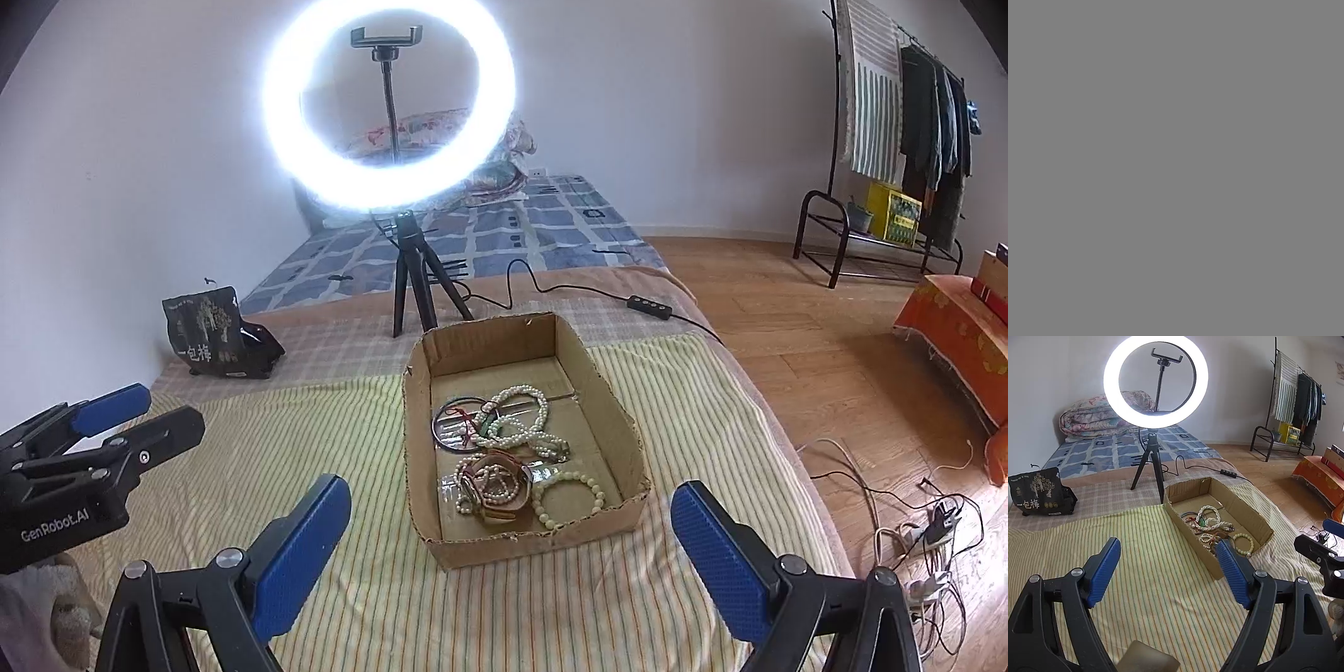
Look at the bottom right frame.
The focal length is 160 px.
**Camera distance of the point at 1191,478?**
0.58m

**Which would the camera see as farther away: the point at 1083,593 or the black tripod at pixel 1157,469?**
the black tripod at pixel 1157,469

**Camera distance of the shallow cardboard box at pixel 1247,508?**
0.38m

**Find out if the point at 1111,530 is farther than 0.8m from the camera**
no

